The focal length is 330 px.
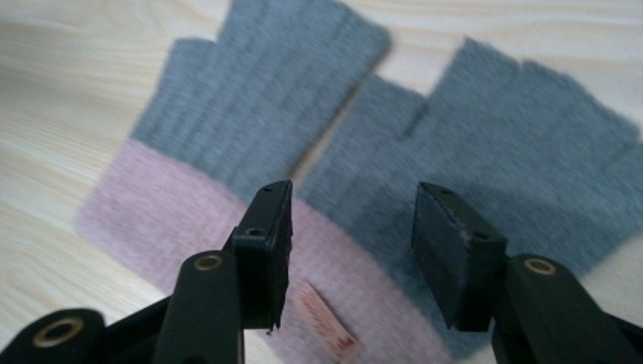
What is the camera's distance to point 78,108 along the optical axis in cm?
20.8

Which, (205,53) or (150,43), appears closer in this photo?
(205,53)

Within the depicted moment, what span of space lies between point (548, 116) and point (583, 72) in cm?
2.3

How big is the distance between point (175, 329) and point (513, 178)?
0.120m

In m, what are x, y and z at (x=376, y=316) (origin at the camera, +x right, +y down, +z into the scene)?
(0.020, 0.047, 0.115)

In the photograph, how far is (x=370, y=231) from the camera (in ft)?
0.409

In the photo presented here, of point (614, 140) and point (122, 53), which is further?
point (122, 53)

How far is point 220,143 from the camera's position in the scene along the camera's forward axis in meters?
0.155

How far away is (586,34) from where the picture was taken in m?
0.127

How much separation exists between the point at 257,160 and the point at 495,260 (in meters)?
0.106

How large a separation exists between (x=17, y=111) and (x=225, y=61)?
0.169 meters

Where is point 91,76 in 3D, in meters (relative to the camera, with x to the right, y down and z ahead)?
(-0.148, -0.068, 0.211)

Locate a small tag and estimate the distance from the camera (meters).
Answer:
(326, 322), 0.119 meters

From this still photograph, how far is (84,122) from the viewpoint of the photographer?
0.204 m

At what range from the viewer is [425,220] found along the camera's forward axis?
90 millimetres

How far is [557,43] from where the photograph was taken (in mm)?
130

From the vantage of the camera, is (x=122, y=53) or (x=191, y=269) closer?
(x=191, y=269)

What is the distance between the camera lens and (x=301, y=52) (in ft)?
0.517
